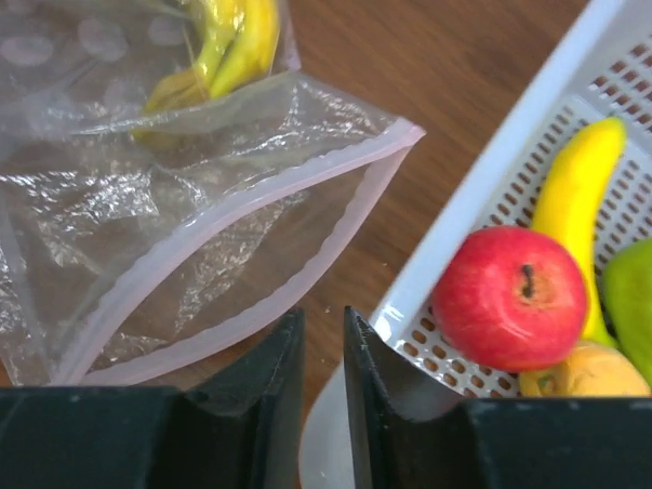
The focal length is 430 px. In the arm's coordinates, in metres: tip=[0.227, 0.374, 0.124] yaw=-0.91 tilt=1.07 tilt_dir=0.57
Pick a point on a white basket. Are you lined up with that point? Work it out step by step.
White basket: pixel (604, 69)
Going straight down, the gripper lands at: (293, 329)
Error right in the picture ≈ 0.198 m
Error up in the picture ≈ 0.169 m
Picture right, in the arm's axes = (cos(yaw), sin(yaw)) = (cos(-0.91), sin(-0.91)) = (0.614, -0.790)
Picture up, in the arm's axes = (-sin(yaw), cos(yaw)) = (0.790, 0.614)
Move = error right * picture right + error up * picture up = 0.198 * (0.614, -0.790) + 0.169 * (0.790, 0.614) = (0.255, -0.053) m
Target = tip + move = (0.227, 0.374) + (0.255, -0.053) = (0.482, 0.321) m
Length of the move = sqrt(0.255^2 + (-0.053)^2) = 0.260 m
Lined up (within 0.02 m)? 0.260 >= 0.02, so no
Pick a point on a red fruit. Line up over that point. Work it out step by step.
Red fruit: pixel (508, 300)
Going straight down, the gripper lands at: (293, 329)
Error right in the picture ≈ 0.097 m
Error up in the picture ≈ 0.013 m
Picture right, in the arm's axes = (cos(yaw), sin(yaw)) = (cos(-0.91), sin(-0.91)) = (0.614, -0.790)
Picture up, in the arm's axes = (-sin(yaw), cos(yaw)) = (0.790, 0.614)
Move = error right * picture right + error up * picture up = 0.097 * (0.614, -0.790) + 0.013 * (0.790, 0.614) = (0.070, -0.069) m
Target = tip + move = (0.227, 0.374) + (0.070, -0.069) = (0.297, 0.305) m
Length of the move = sqrt(0.070^2 + (-0.069)^2) = 0.098 m
Lined up before the move (within 0.02 m)? 0.098 >= 0.02, so no
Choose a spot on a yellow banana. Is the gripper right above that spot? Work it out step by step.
Yellow banana: pixel (581, 172)
Going straight down, the gripper lands at: (293, 329)
Error right in the picture ≈ 0.177 m
Error up in the picture ≈ 0.099 m
Picture right, in the arm's axes = (cos(yaw), sin(yaw)) = (cos(-0.91), sin(-0.91)) = (0.614, -0.790)
Picture up, in the arm's axes = (-sin(yaw), cos(yaw)) = (0.790, 0.614)
Move = error right * picture right + error up * picture up = 0.177 * (0.614, -0.790) + 0.099 * (0.790, 0.614) = (0.187, -0.079) m
Target = tip + move = (0.227, 0.374) + (0.187, -0.079) = (0.414, 0.295) m
Length of the move = sqrt(0.187^2 + (-0.079)^2) = 0.203 m
Lined up (within 0.02 m)? 0.203 >= 0.02, so no
